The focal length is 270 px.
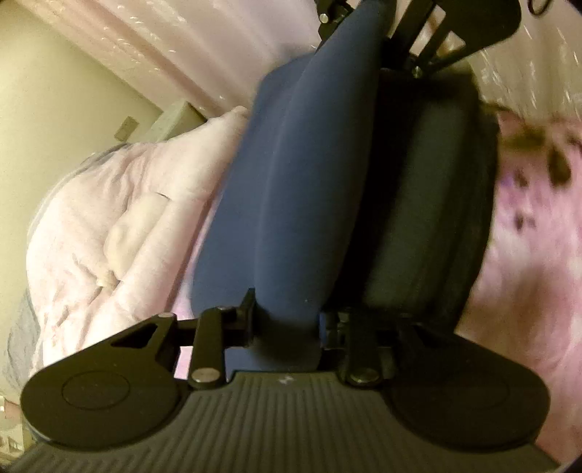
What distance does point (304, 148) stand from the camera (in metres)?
0.125

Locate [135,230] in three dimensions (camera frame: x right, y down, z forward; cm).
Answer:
(-35.8, -2.4, 55.3)

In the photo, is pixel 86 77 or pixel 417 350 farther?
pixel 86 77

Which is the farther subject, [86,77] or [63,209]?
[86,77]

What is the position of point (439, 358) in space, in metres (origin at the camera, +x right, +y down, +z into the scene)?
(0.040, 0.032, 0.060)

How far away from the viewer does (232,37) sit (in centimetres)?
67.5

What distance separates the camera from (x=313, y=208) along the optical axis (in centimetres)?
12.2

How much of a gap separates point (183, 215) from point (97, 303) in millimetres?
325

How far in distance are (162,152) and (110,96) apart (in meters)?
0.744

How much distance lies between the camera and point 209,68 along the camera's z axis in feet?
2.699

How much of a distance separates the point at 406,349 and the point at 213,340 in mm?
59

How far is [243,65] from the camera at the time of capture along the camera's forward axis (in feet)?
2.603

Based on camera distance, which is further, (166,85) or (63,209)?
(166,85)

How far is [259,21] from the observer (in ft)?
1.978

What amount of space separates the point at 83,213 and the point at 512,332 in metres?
0.905

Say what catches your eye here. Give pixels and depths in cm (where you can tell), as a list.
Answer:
- crumpled pale pink quilted duvet (120,225): 56.3 cm
- cream-coloured wall (54,94)

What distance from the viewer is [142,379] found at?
52 mm

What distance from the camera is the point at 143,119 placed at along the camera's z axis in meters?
1.146
